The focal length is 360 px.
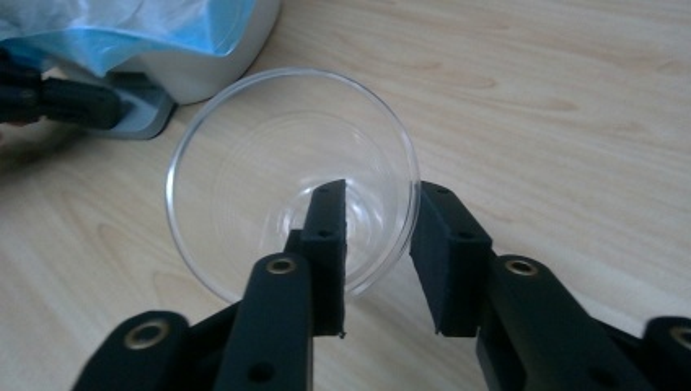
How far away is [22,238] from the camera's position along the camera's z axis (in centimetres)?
22.6

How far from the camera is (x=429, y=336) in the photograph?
16.0 centimetres

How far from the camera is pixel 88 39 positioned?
18.4cm

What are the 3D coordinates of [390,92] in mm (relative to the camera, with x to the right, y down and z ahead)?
(32, -73, 249)

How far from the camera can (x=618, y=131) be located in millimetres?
204

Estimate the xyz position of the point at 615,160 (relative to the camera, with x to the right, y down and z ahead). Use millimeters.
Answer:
(150, -19, 194)

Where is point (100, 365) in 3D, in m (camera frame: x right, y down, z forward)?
(-0.034, 0.024, 0.049)

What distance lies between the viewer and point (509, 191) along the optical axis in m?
0.19

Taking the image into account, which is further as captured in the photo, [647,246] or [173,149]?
[173,149]

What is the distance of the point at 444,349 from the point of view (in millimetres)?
157

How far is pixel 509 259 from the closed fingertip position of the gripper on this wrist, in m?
0.05

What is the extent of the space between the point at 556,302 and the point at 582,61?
0.803 feet

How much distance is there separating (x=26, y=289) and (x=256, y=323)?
0.751ft

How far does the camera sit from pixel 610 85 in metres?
0.22

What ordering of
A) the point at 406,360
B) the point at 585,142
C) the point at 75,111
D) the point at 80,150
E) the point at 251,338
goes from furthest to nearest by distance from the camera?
the point at 80,150
the point at 75,111
the point at 585,142
the point at 406,360
the point at 251,338

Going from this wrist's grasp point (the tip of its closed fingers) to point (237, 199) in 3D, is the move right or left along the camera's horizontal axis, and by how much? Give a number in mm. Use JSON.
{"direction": "left", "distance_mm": 53}

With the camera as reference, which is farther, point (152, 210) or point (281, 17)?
point (281, 17)

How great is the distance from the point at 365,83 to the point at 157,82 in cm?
15.0

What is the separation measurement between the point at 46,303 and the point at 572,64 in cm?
35.8

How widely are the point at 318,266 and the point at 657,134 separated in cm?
22.6

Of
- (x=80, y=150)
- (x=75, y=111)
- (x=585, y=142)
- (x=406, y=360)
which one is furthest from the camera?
(x=80, y=150)

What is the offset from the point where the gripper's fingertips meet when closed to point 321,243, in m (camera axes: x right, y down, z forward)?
(-0.014, 0.004, -0.037)

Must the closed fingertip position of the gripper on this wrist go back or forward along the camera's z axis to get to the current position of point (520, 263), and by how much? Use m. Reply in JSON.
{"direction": "back", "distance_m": 0.041}

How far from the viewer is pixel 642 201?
17.9cm

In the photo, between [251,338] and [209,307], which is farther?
[209,307]

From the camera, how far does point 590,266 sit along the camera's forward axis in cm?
16.6

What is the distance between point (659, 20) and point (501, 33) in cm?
10.5
